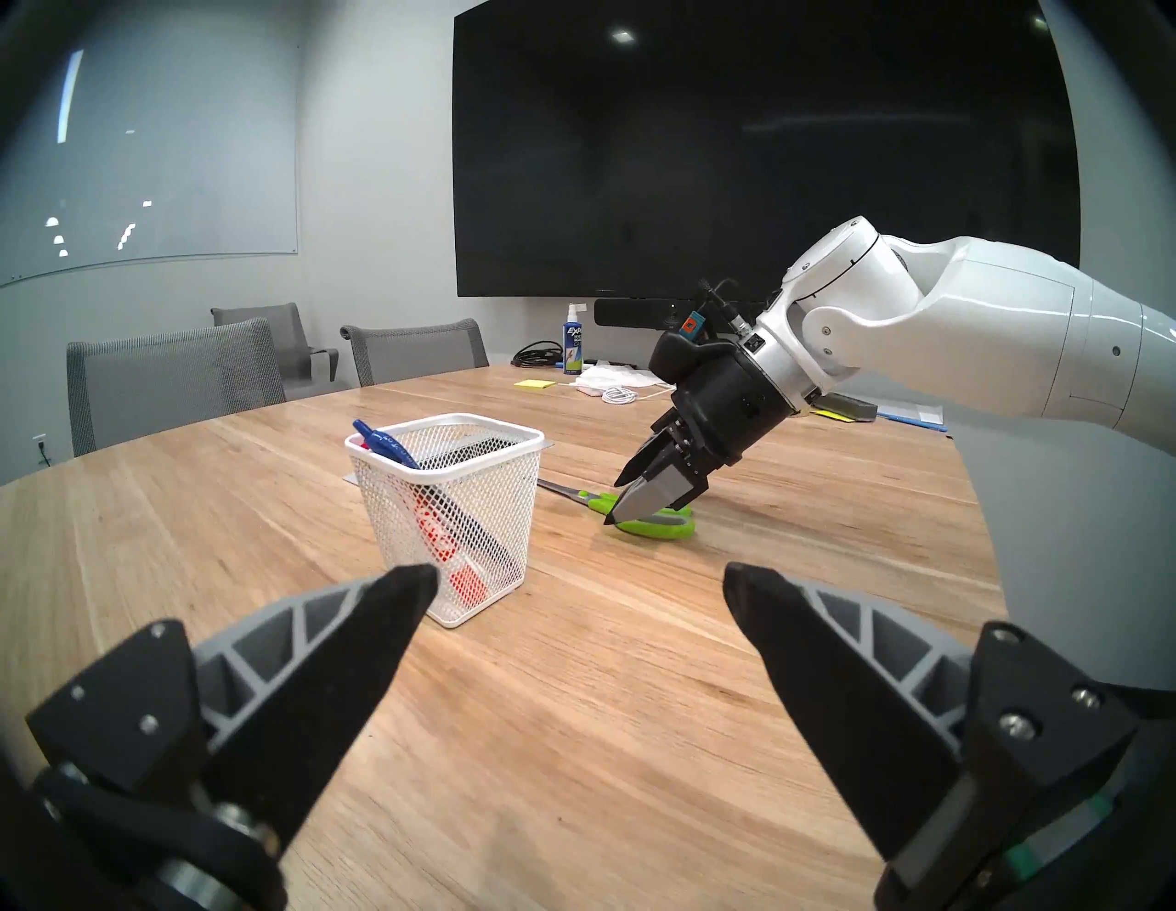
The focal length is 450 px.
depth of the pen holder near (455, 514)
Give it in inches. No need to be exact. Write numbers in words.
Nine inches.

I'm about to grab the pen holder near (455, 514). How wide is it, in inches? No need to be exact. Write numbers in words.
Four inches.

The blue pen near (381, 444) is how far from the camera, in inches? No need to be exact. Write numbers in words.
Nine inches.

